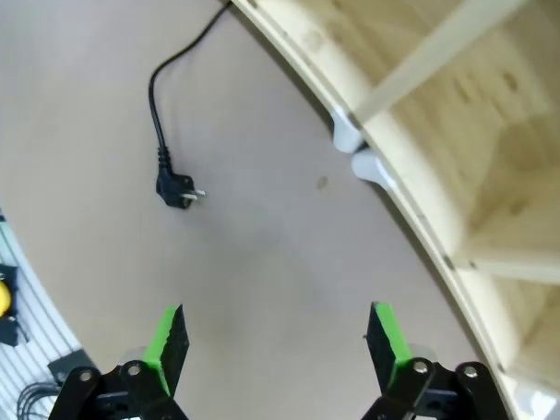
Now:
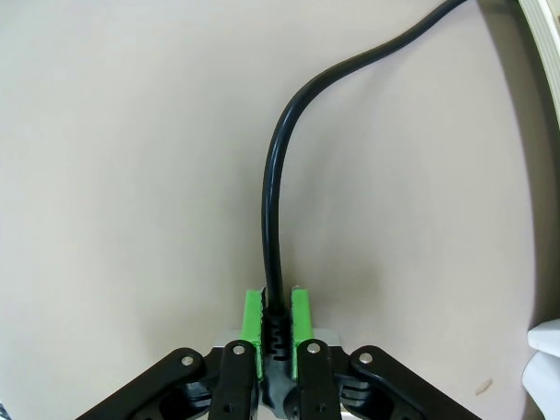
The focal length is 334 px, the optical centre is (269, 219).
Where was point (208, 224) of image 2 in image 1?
[139, 141]
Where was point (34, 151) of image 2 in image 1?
[60, 143]
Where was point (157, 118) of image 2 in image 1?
[110, 111]
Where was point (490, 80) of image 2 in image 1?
[244, 41]
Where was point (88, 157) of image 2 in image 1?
[85, 135]
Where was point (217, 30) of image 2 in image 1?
[123, 72]
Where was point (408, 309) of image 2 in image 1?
[238, 147]
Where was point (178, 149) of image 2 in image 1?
[121, 118]
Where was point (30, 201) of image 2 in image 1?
[62, 163]
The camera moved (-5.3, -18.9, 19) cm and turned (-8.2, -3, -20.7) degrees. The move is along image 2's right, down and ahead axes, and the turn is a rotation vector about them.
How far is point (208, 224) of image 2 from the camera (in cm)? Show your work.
In image 1: (139, 141)
Lens distortion: too large to triangulate
Depth by eye: about 16.0 cm
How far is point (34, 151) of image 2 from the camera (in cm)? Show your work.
In image 1: (60, 143)
Lens distortion: too large to triangulate
Depth by eye: about 15.0 cm
